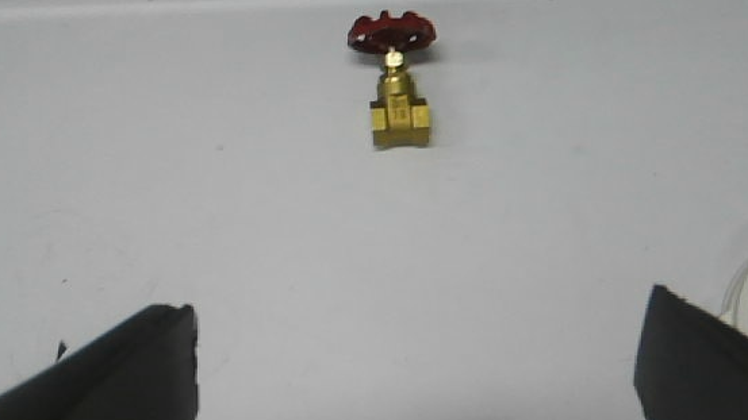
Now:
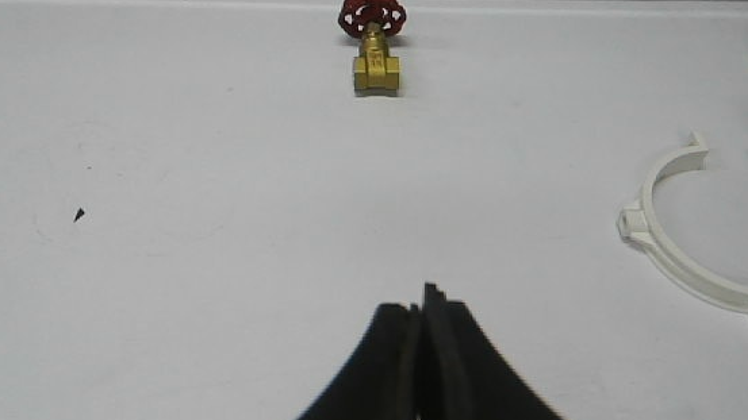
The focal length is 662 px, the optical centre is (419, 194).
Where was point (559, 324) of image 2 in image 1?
out of view
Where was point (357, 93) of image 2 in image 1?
[378, 147]
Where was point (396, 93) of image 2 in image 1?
[427, 143]
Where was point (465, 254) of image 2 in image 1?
[514, 391]
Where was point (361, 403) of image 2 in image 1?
on the gripper
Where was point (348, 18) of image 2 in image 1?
[361, 37]
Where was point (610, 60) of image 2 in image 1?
[704, 66]
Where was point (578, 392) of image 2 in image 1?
out of view
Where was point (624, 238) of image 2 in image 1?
hidden
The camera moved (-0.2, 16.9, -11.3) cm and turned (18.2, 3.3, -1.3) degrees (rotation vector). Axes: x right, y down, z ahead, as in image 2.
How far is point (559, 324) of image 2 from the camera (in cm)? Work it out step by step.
Same point in image 1: out of view, so can't triangulate
Estimated depth ≈ 38.5 cm
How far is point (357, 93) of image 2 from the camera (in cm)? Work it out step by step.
Same point in image 1: (378, 147)
Lens distortion: small
Without the rotation = (378, 147) rotated by (-18.2, -3.3, 1.3) degrees = (336, 360)
Shift in y = 360 - 93 = 267 px
Pixels from centre = 360 - 194 = 166 px
Depth = (focal length * move down - pixels from centre * move ahead) / shift = (662 * 16.9 - 166 * (-11.3)) / 267 = (11187.8 - (-1875.8)) / 267 = 13063.6 / 267 = 48.9 cm
